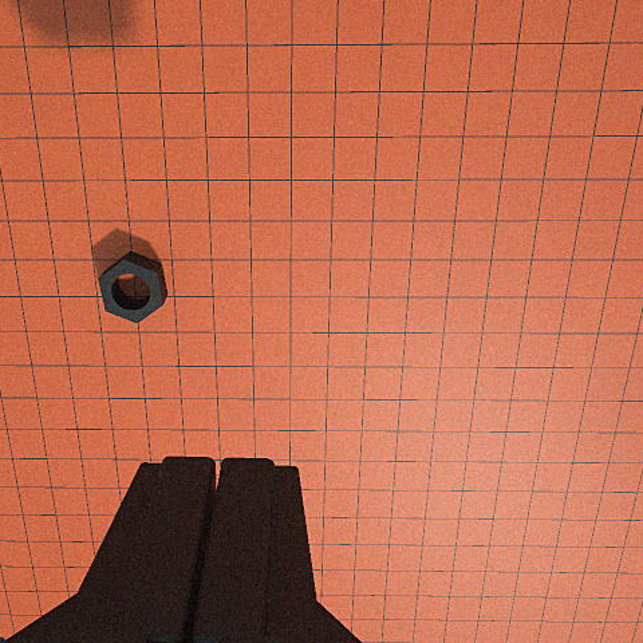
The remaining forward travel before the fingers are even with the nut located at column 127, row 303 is 9.3 centimetres.
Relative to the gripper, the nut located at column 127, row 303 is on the left.
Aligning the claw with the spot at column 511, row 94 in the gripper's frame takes 6.4 centimetres to the right and 5.2 centimetres up.
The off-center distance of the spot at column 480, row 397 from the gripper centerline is 6.6 centimetres to the right.
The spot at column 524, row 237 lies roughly 12.3 centimetres from the fingertips.
